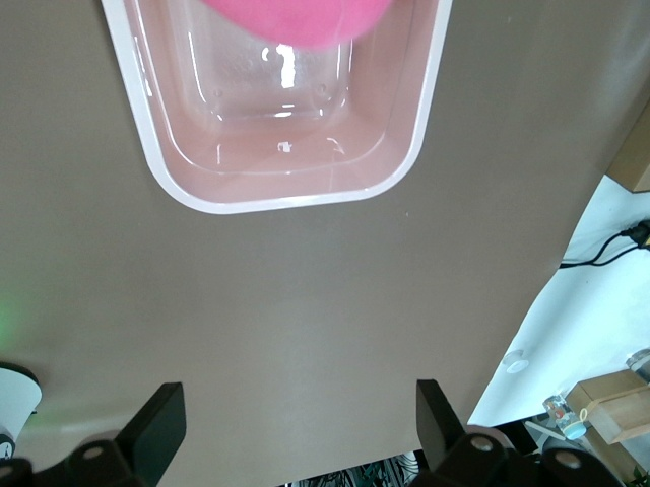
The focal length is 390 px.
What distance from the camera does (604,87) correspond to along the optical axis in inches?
21.39

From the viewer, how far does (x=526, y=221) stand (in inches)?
26.56

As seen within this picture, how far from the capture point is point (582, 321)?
95.5 cm

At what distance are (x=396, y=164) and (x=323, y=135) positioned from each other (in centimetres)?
10.8

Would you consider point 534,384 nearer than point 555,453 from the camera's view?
No

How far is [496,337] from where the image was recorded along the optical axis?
894 millimetres

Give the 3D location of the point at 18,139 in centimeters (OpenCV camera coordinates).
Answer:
(-31.6, -10.8, 39.9)

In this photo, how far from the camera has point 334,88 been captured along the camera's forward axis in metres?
0.44

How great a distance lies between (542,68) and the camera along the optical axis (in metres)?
0.50

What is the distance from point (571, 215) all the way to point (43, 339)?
881 mm

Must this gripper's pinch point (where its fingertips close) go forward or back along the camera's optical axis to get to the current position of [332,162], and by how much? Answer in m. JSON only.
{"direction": "forward", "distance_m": 0.226}

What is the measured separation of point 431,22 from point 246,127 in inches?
8.85

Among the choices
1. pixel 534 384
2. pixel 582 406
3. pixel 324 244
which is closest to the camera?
pixel 324 244

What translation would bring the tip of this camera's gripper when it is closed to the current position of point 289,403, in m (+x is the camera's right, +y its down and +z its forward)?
(-0.070, 0.282, 0.683)

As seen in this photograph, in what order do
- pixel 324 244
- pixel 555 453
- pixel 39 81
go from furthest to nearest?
pixel 324 244, pixel 39 81, pixel 555 453

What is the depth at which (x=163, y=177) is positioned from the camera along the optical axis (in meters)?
0.30

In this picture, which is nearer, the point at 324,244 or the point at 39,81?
the point at 39,81

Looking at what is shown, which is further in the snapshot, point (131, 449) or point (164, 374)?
point (164, 374)

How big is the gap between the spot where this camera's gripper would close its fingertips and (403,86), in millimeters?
283

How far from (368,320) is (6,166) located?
571 mm

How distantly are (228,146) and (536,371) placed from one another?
3.431 feet

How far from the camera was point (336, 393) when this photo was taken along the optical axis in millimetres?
868

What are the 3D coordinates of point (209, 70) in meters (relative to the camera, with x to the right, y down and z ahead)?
(-0.120, -0.179, 0.399)

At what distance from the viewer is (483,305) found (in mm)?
803

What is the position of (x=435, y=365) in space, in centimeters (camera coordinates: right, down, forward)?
(24.8, 27.8, 90.4)

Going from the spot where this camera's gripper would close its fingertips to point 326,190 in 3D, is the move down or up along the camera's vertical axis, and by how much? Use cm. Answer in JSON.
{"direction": "up", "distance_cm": 11.0}

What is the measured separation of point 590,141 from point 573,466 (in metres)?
0.65
